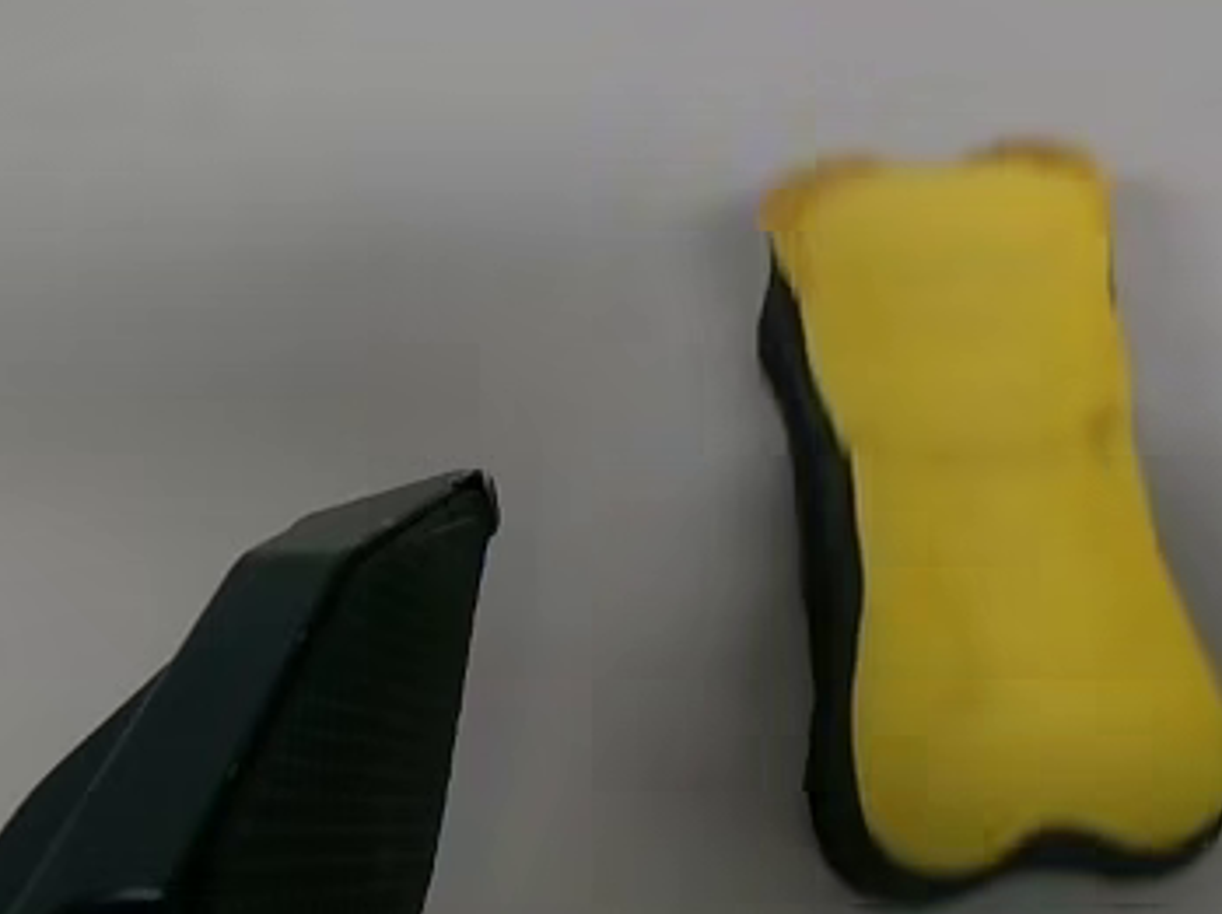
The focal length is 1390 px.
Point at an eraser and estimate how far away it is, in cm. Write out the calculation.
Location: (996, 513)
Edges: (948, 162), (1036, 864)
Apparent size = √((1036 − 948)² + (864 − 162)²) = 707 px
Real size ≈ 7.5 cm
Distance from the camera = focal length × real size / apparent size = 1390 × 7.5 / 707 = 14.7 cm
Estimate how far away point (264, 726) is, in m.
0.066
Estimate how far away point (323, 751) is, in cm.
7.2
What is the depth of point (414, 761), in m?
0.085
